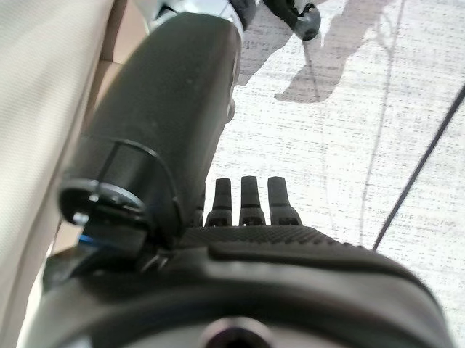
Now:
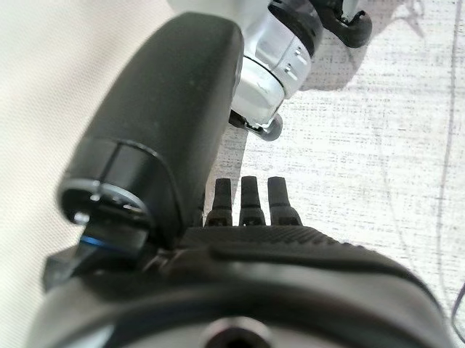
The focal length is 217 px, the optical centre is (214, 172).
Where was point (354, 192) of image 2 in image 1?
[296, 176]
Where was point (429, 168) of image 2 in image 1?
[362, 157]
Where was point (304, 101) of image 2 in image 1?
[256, 87]
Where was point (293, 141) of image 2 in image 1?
[244, 125]
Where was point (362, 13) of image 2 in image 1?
[312, 6]
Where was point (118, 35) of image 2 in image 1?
out of view
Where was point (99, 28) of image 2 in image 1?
out of view
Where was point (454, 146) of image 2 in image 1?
[385, 138]
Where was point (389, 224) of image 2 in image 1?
[325, 207]
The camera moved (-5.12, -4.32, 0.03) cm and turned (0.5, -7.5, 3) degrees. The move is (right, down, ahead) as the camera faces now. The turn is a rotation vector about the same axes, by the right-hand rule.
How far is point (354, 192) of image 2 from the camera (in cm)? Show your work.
Same point in image 1: (296, 176)
Lens distortion: small
With the camera's turn undone = (296, 176) rotated by (-0.5, 7.5, -3) degrees = (331, 173)
Parallax in x = 331 − 354 = -23 px
Pixels from centre = 331 − 214 = 117 px
Depth = (focal length × move right − pixels from centre × move ahead) ÷ parallax = (217 × (-5.12) − 117 × 0.03) ÷ (-23) = (-1111.04 − 3.51) ÷ (-23) = -1114.55 ÷ (-23) = 48.5 cm
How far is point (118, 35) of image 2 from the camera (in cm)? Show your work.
Same point in image 1: out of view, so can't triangulate
Depth ≈ 28.3 cm
